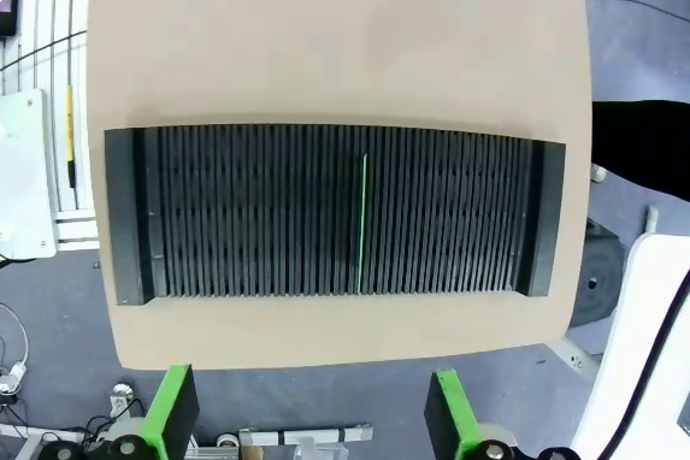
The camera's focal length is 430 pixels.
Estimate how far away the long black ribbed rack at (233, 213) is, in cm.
45.0
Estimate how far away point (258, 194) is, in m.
0.42
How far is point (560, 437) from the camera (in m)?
1.77
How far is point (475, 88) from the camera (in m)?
0.43
